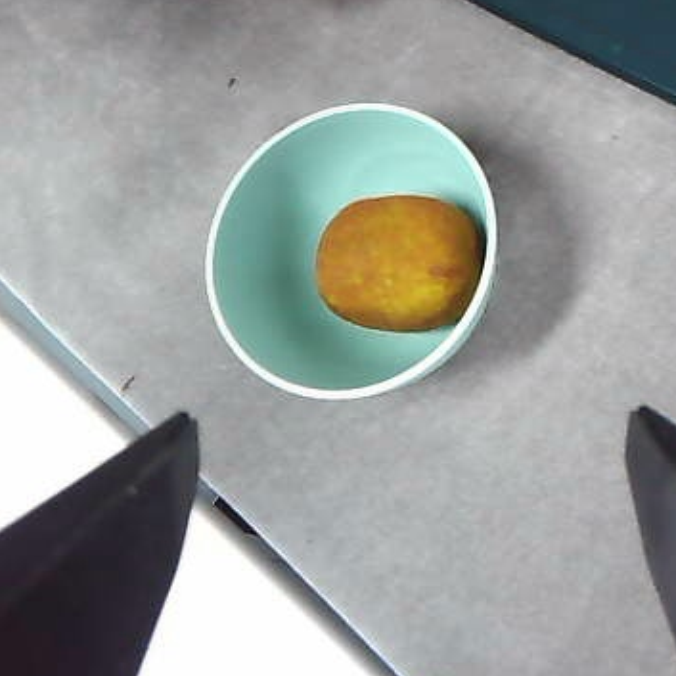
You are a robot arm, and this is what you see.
The real-world width of the round brownish-orange fruit is close to 7 centimetres.
Judging by eye, the bowl is 38 centimetres from the camera.
From the lens, the round brownish-orange fruit is about 33 centimetres away.
